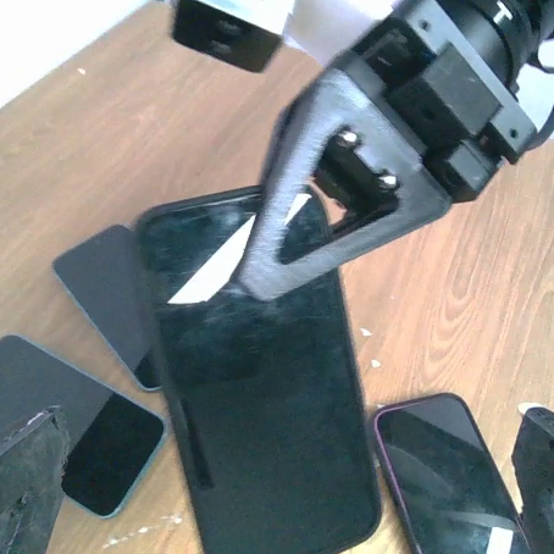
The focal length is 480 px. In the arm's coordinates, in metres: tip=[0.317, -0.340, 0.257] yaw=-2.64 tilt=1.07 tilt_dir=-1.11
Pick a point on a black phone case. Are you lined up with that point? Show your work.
Black phone case: at (261, 502)
Going straight down, the gripper lands at: (268, 519)
Offset right in the picture: about -0.002 m
Offset up in the picture: about 0.006 m
Picture right, in the arm's axes = (cos(yaw), sin(yaw)) = (cos(-2.64), sin(-2.64)) = (-0.877, -0.481)
Picture up, in the arm's axes = (-sin(yaw), cos(yaw)) = (0.481, -0.877)
Move = offset right * picture right + offset up * picture up = -0.002 * (-0.877, -0.481) + 0.006 * (0.481, -0.877) = (0.005, -0.004) m
Target = tip + move = (0.317, -0.340) + (0.005, -0.004) = (0.322, -0.344) m
Length of the move = sqrt(0.005^2 + (-0.004)^2) = 0.006 m
Lined up (within 0.02 m)? 0.006 < 0.02, so yes
